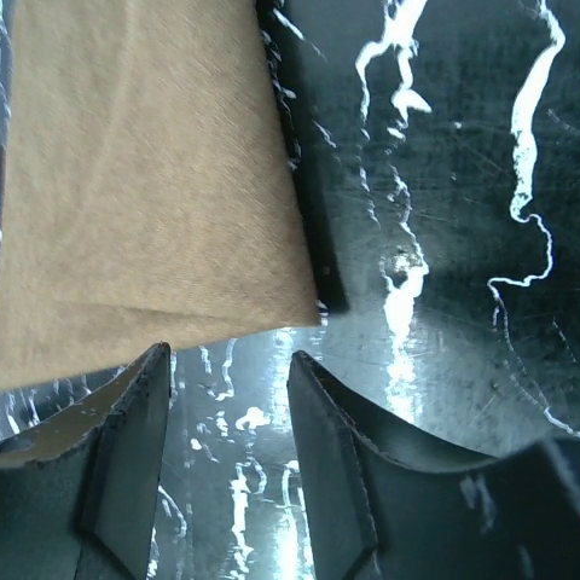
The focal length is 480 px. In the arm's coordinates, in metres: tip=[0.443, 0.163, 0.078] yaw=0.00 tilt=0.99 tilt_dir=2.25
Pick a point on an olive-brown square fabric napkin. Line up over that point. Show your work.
Olive-brown square fabric napkin: pixel (154, 224)
Spot straight below the gripper: (335, 323)
Error right in the image: about -0.105 m
Error up in the image: about 0.040 m
Image right, in the arm's axes = (cos(yaw), sin(yaw)) = (cos(0.00), sin(0.00)) = (1.000, 0.000)
Image up, in the arm's axes = (-sin(yaw), cos(yaw)) = (0.000, 1.000)
Move = error right * image right + error up * image up = -0.105 * (1.000, 0.000) + 0.040 * (0.000, 1.000) = (-0.105, 0.040) m
Goal = tip + move = (0.443, 0.163) + (-0.105, 0.040) = (0.338, 0.203) m
Distance to move = sqrt((-0.105)^2 + 0.040^2) = 0.112 m
Lined up already (within 0.02 m)? 0.112 >= 0.02, so no
